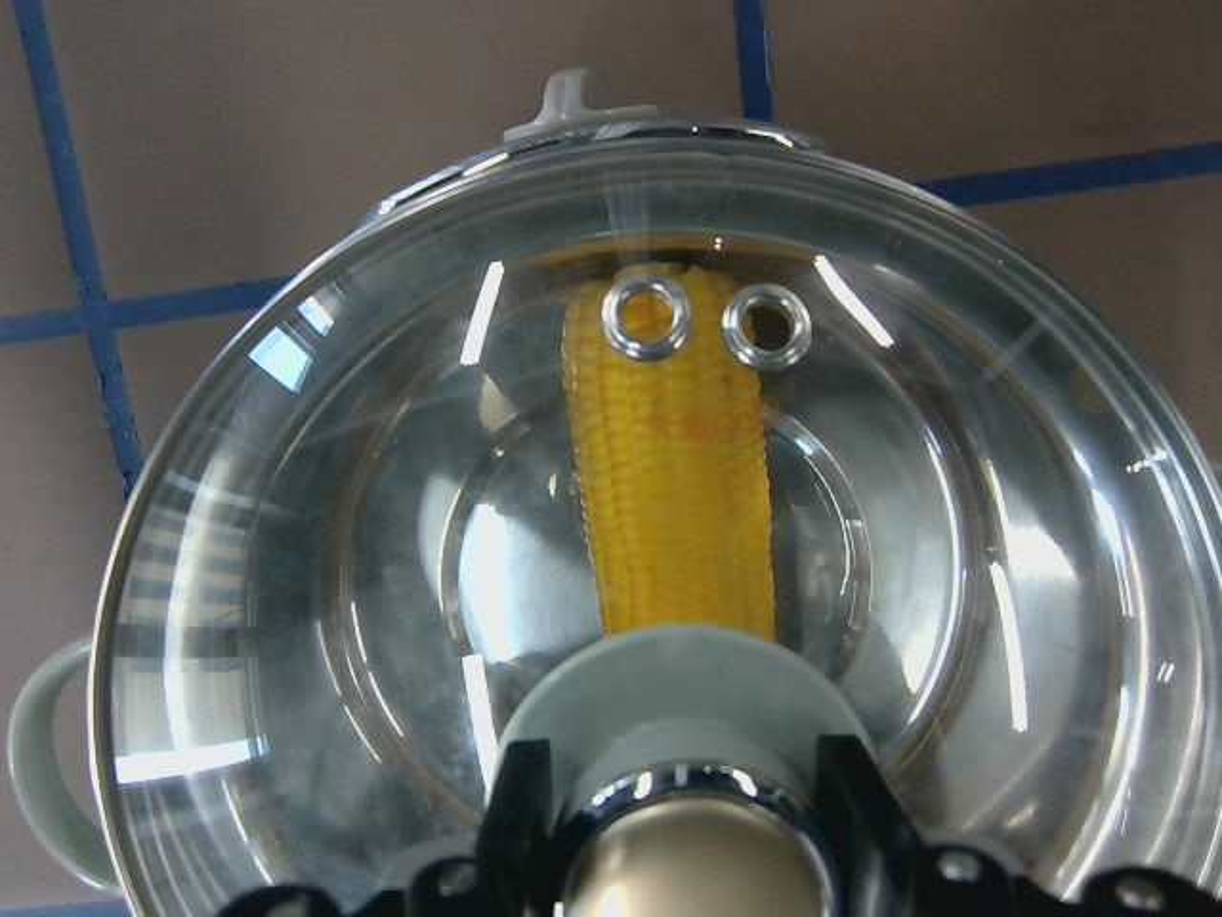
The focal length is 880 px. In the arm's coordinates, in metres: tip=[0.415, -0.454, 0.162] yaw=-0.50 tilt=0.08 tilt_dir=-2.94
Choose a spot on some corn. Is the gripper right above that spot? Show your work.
Corn: at (669, 434)
Going straight down, the gripper lands at: (682, 784)
Offset right in the image ≈ -0.002 m
Offset up in the image ≈ 0.056 m
Image right, in the arm's axes = (cos(yaw), sin(yaw)) = (cos(-0.50), sin(-0.50)) = (0.878, -0.479)
Image up, in the arm's axes = (-sin(yaw), cos(yaw)) = (0.479, 0.878)
Move = offset right * image right + offset up * image up = -0.002 * (0.878, -0.479) + 0.056 * (0.479, 0.878) = (0.025, 0.050) m
Goal = tip + move = (0.415, -0.454) + (0.025, 0.050) = (0.440, -0.404) m
Distance to move = sqrt(0.025^2 + 0.050^2) = 0.056 m
Lined up (within 0.02 m)? 0.056 >= 0.02, so no
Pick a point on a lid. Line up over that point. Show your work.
Lid: at (625, 377)
Going straight down, the gripper lands at: (682, 784)
Offset right in the image ≈ -0.012 m
Offset up in the image ≈ 0.071 m
Image right, in the arm's axes = (cos(yaw), sin(yaw)) = (cos(-0.50), sin(-0.50)) = (0.878, -0.479)
Image up, in the arm's axes = (-sin(yaw), cos(yaw)) = (0.479, 0.878)
Move = offset right * image right + offset up * image up = -0.012 * (0.878, -0.479) + 0.071 * (0.479, 0.878) = (0.023, 0.068) m
Goal = tip + move = (0.415, -0.454) + (0.023, 0.068) = (0.438, -0.386) m
Distance to move = sqrt(0.023^2 + 0.068^2) = 0.072 m
Lined up already (within 0.02 m)? 0.072 >= 0.02, so no
